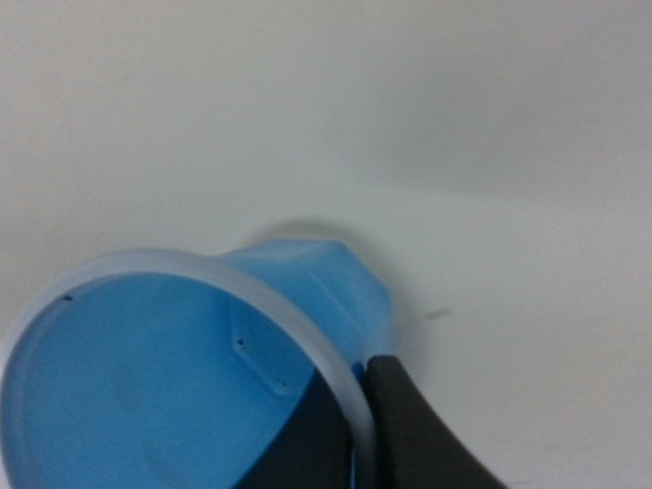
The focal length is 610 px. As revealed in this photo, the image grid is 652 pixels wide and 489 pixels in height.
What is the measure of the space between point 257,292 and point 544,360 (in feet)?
0.35

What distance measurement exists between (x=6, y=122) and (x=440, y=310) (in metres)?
0.19

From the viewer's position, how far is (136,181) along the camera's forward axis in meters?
0.24

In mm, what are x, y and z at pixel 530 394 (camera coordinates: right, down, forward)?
(73, 53, 220)

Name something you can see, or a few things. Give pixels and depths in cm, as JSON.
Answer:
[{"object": "cup", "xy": [147, 374], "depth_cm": 15.9}]

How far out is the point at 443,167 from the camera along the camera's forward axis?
22.0 cm

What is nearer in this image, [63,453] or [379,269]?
[63,453]

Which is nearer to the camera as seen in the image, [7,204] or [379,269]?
[379,269]

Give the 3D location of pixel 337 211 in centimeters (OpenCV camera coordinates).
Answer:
(0.4, -1.2, 22.8)

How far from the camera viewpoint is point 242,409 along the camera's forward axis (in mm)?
174

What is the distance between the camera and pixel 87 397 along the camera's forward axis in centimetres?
14.8

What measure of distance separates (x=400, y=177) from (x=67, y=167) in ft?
0.44

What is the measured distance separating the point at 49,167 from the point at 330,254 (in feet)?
0.40

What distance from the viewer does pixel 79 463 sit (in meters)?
0.14

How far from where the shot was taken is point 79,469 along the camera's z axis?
0.14 meters

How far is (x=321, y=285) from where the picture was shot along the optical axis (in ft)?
0.73

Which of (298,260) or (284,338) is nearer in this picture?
(284,338)

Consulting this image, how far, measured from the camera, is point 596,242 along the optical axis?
0.21 m
